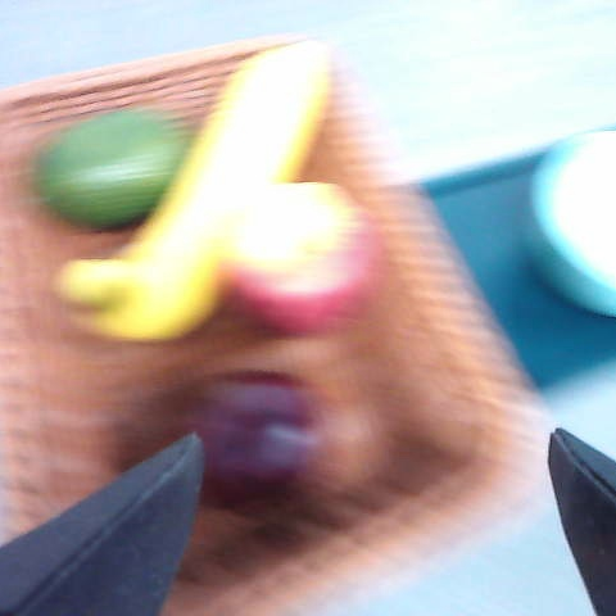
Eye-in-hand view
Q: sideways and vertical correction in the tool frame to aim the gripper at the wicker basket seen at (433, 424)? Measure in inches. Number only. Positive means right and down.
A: [1, 3]
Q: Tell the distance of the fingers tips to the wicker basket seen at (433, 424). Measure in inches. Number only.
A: 6
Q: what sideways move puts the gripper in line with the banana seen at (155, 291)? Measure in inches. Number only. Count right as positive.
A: -4
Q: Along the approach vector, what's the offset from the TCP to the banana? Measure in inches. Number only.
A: 6
